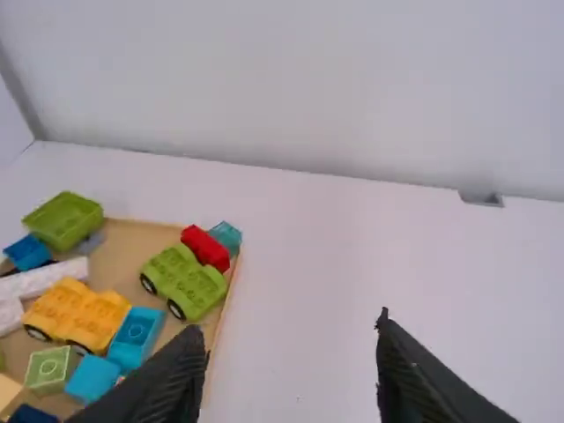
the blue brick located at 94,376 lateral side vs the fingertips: left
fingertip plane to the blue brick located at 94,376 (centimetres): 13
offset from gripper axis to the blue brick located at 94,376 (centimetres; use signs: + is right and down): [-17, 18]
